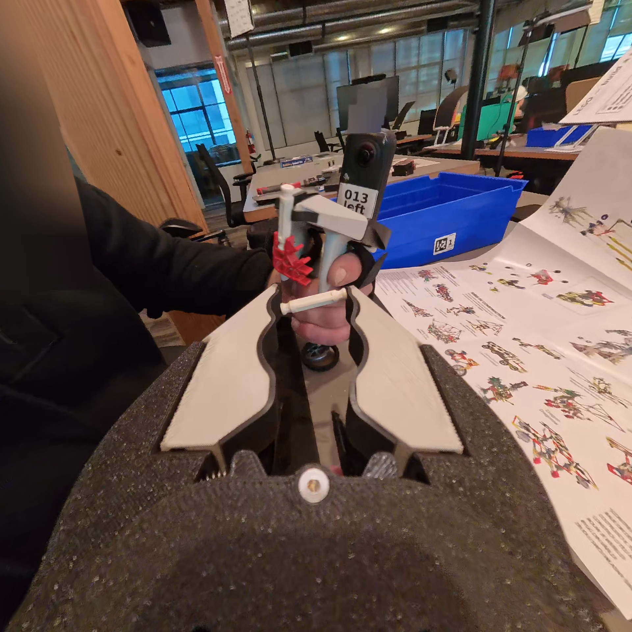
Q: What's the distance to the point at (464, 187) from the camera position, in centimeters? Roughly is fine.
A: 54 centimetres
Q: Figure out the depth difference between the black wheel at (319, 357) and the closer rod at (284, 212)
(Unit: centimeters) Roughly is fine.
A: 19 centimetres
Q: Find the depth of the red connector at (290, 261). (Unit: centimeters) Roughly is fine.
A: 14 centimetres
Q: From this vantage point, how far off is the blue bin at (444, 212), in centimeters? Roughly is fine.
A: 41 centimetres
